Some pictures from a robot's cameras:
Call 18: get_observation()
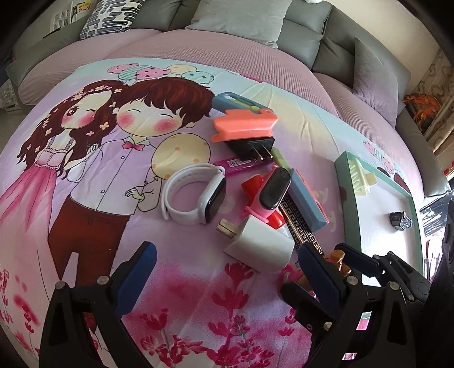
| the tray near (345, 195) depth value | 19.6 cm |
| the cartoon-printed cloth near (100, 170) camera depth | 14.6 cm |
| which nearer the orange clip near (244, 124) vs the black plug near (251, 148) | The orange clip |
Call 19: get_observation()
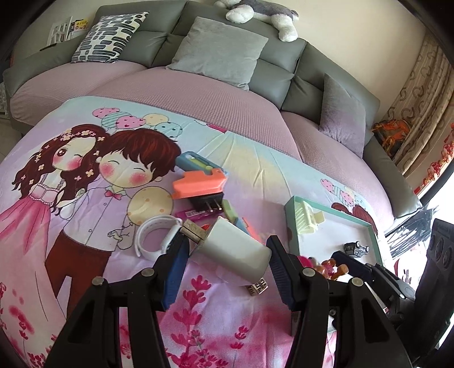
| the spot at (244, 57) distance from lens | 63.8 cm |
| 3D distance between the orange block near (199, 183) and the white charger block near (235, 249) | 12.0 cm |
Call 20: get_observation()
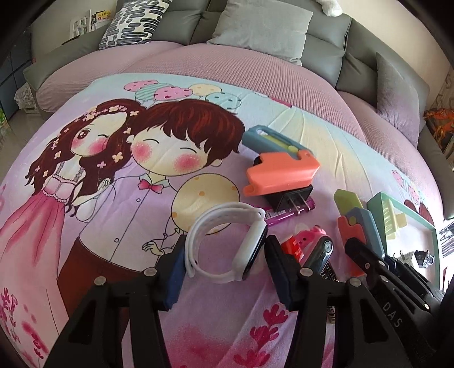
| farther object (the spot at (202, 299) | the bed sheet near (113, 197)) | The bed sheet near (113, 197) |
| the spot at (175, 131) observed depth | 19.3 cm |
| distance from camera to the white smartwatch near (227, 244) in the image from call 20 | 14.4 cm |
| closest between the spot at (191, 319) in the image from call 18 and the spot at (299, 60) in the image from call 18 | The spot at (191, 319) in the image from call 18 |
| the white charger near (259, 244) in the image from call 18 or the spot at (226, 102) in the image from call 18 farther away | The spot at (226, 102) in the image from call 18 |
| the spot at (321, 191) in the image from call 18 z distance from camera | 20.3 cm |
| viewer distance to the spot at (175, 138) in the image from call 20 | 18.8 cm |
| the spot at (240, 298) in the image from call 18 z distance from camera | 12.8 cm |
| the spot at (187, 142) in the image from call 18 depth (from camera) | 18.7 cm |
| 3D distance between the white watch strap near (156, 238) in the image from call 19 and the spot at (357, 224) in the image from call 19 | 44.0 cm |
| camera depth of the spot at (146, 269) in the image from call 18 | 9.1 cm |
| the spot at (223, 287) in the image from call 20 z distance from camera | 12.4 cm |
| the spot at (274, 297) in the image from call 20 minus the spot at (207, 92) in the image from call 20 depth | -13.3 cm |
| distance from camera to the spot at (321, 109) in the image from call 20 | 34.2 cm |
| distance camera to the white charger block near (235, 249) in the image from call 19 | 9.6 cm |
